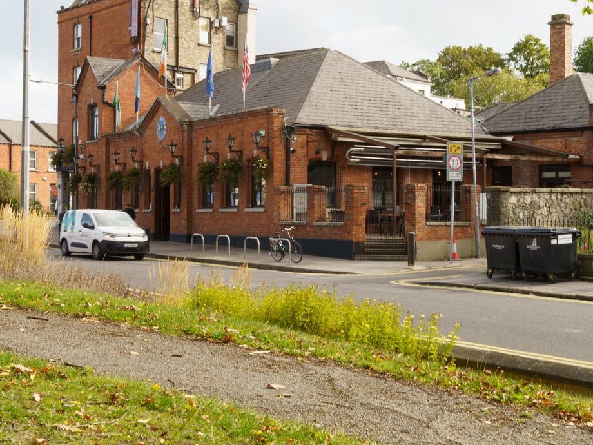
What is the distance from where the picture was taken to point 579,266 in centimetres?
1947

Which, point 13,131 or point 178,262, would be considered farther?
point 13,131

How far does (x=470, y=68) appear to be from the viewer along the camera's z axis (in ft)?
257

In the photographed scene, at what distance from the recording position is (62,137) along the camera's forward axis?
51122 mm

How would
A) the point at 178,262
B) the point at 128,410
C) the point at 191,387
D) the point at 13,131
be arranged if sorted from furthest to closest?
the point at 13,131
the point at 178,262
the point at 191,387
the point at 128,410

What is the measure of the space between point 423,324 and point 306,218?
1730 cm

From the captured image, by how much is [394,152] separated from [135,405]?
2359 cm

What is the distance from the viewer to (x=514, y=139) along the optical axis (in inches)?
1450

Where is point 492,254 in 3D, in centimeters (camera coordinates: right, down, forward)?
(495, 80, 2039)

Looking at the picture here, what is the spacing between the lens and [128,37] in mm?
51635

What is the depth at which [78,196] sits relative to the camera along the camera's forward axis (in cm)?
4481

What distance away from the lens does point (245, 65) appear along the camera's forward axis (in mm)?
31456

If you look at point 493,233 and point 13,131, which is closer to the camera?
point 493,233

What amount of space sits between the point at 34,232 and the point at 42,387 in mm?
10435

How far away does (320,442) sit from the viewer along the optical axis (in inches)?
213

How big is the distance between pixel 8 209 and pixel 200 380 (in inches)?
446

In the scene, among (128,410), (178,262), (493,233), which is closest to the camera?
(128,410)

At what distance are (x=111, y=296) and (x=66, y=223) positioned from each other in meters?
17.4

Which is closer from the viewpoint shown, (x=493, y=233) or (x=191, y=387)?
(x=191, y=387)

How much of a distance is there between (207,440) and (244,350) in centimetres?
326

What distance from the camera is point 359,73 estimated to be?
3551 cm

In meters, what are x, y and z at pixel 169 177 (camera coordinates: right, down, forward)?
(-5.60, -1.99, 35.30)

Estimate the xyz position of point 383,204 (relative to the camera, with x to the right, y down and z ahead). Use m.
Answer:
(3.46, -0.74, 32.04)
